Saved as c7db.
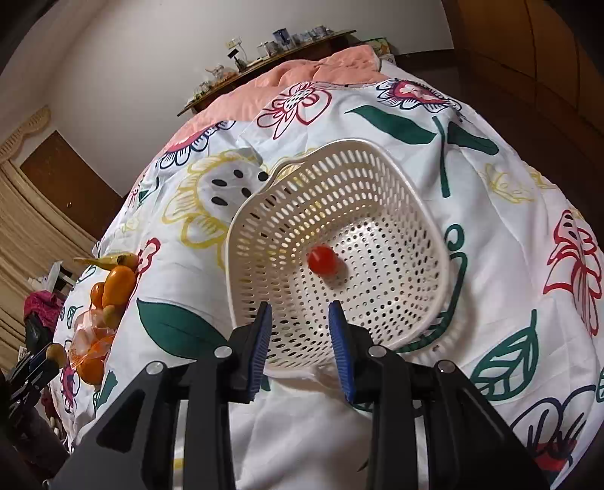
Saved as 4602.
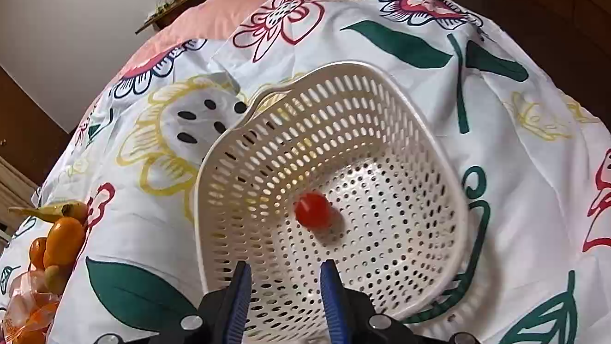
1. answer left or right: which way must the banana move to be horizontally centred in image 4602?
right
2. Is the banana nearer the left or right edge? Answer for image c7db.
left
